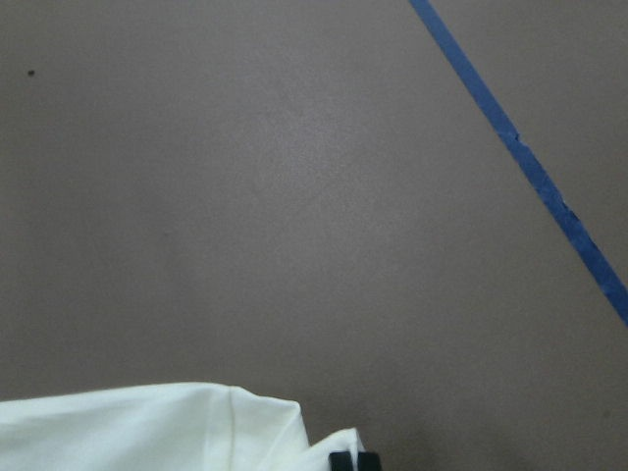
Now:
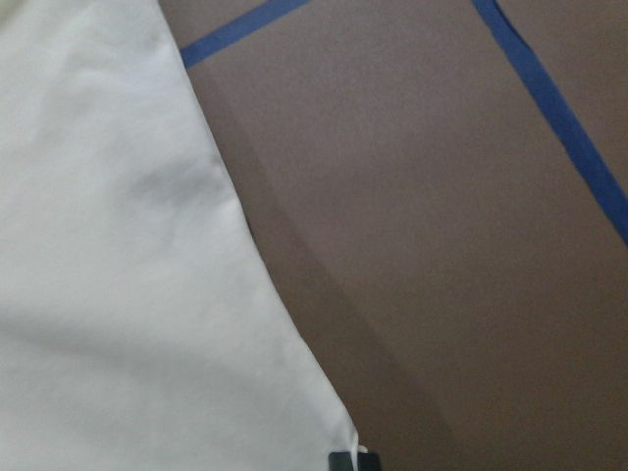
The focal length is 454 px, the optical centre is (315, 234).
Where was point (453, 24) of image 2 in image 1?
out of view
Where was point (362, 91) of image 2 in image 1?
out of view
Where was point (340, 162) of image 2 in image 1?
out of view
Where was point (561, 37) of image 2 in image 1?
out of view
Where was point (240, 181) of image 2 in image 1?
out of view
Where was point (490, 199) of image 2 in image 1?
out of view
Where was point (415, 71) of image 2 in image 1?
out of view
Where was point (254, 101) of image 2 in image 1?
out of view
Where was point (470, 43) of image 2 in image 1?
out of view
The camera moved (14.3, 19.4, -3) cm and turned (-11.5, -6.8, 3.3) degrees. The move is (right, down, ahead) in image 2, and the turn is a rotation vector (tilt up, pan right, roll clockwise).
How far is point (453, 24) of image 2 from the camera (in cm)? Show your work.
In image 1: out of view, so can't triangulate
Estimated depth ~ 18.9 cm
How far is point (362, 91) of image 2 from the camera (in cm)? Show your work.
In image 1: out of view, so can't triangulate
Estimated depth ~ 19.0 cm
